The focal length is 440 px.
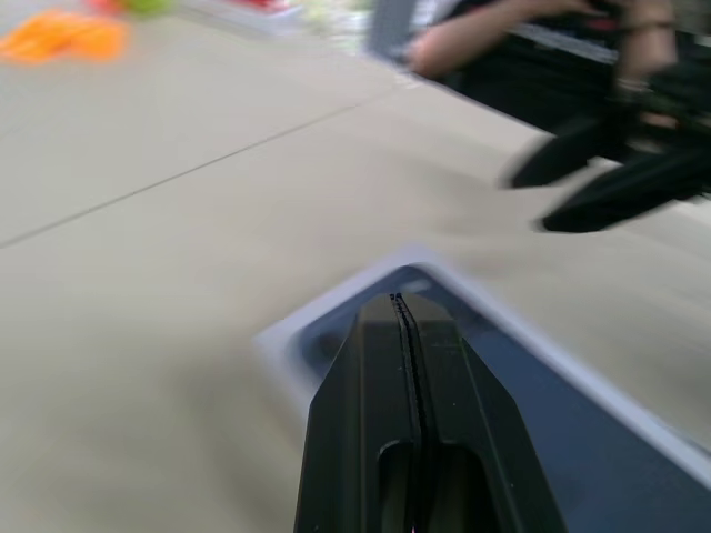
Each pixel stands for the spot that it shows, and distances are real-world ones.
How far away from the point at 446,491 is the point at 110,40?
462 millimetres

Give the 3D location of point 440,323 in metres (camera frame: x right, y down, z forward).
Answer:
(0.015, 0.010, 0.076)

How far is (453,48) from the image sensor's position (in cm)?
71.3

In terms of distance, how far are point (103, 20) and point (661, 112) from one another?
1.604ft

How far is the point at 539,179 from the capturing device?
9.21 inches

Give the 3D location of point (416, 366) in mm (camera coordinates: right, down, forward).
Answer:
(9, 15, 68)

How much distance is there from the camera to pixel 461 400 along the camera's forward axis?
0.205 feet

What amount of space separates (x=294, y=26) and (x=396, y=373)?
584mm

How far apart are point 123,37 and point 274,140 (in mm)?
220

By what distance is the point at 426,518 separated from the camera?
62 millimetres

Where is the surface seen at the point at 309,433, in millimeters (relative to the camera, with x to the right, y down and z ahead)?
(-7, 25, 66)

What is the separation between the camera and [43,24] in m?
0.377

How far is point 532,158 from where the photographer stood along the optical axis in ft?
0.778

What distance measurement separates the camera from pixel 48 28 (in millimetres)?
372

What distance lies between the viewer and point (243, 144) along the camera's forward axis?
31.4cm

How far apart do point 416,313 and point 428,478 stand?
0.029 meters

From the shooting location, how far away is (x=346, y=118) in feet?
1.280
